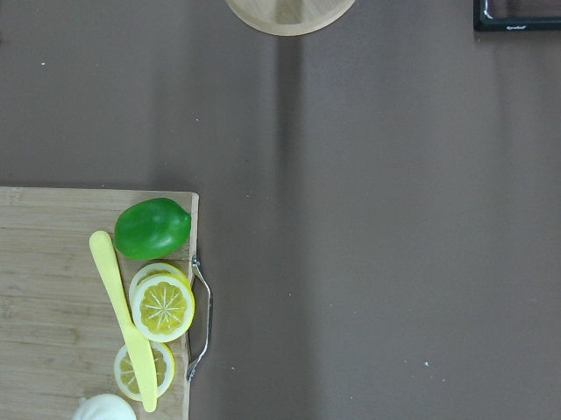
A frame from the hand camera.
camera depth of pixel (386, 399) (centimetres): 36.6
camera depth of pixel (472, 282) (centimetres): 36.1
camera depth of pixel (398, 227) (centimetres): 37.2
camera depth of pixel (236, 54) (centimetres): 40.0
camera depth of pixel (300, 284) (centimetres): 38.1
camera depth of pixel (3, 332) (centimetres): 40.0
